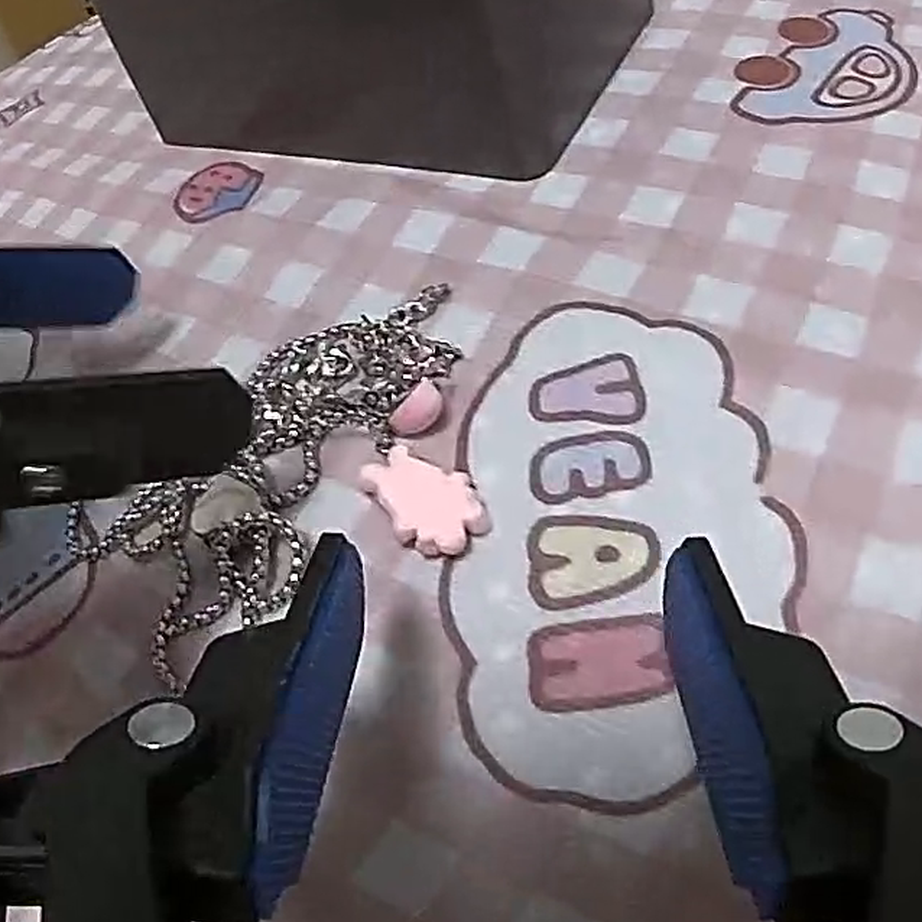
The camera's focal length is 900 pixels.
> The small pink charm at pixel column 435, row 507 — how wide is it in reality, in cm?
1.5 cm.
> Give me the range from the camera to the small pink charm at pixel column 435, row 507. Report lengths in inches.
6.0 in.
